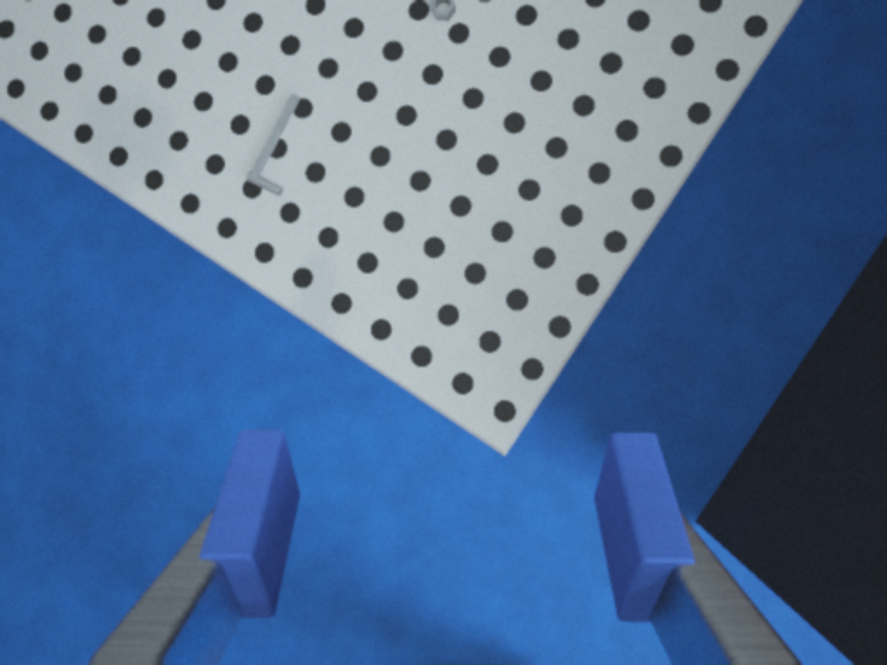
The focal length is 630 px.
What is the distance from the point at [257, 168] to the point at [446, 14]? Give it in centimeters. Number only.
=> 14
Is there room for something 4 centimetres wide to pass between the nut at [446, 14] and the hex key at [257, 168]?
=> Yep
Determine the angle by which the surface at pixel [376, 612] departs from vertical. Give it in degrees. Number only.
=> 90
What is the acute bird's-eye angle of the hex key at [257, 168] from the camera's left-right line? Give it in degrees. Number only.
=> 62
